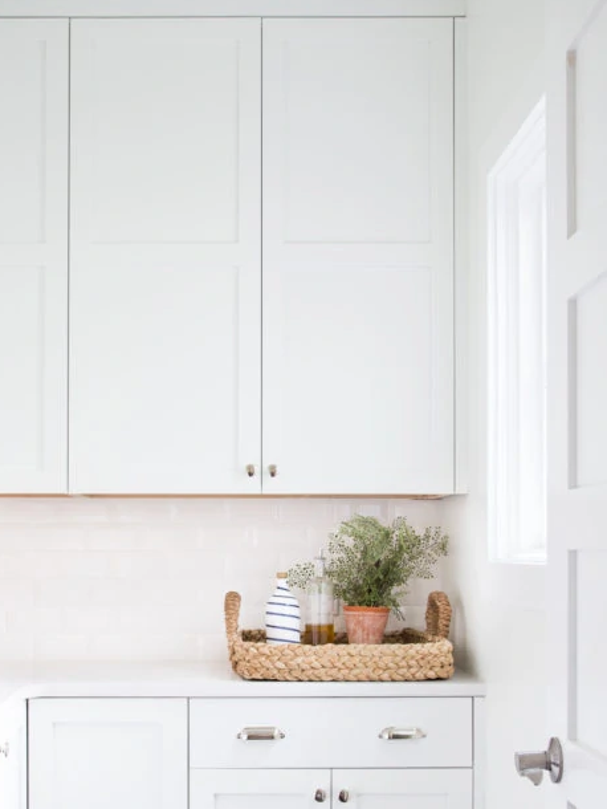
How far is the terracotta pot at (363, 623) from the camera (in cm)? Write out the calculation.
Opposite edges: (343, 614), (389, 614)
Actual size ≈ 12.0 cm
Size in the image = 389 - 343 = 46 px
Focal length ≈ 890 px
Depth = focal length × actual size / size in the image = 890 × 12.0 / 46 = 232.2 cm
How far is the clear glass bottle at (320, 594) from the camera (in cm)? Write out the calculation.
Opposite edges: (320, 554), (319, 645)
Actual size ≈ 24.1 cm
Size in the image = √((320 - 319)² + (645 - 554)²) = 91 px
Depth = focal length × actual size / size in the image = 890 × 24.1 / 91 = 235.7 cm
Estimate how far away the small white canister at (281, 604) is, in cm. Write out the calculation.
Opposite edges: (283, 573), (283, 644)
Actual size ≈ 18.4 cm
Size in the image = 644 - 573 = 71 px
Depth = focal length × actual size / size in the image = 890 × 18.4 / 71 = 230.6 cm
